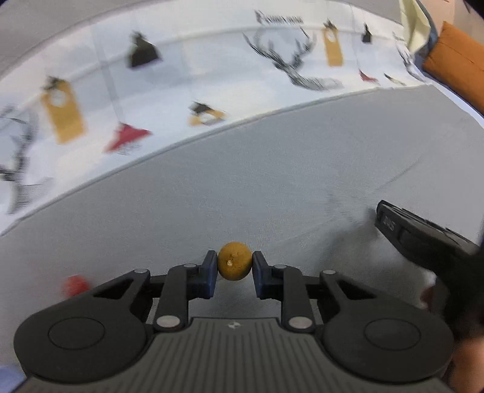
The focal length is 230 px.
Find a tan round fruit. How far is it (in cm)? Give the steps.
Position in the image: (234, 262)
Edge pixels: (234, 241), (234, 280)
Size in pixels = 280 - 241 = 39 px
Physical size ≈ 2.4 cm
Depth = focal length · physical size / size in pixels = 230 · 2.4 / 39 = 14.2 cm
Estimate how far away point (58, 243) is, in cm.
21.6
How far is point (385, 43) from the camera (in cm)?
48.5
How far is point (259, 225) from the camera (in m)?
0.22
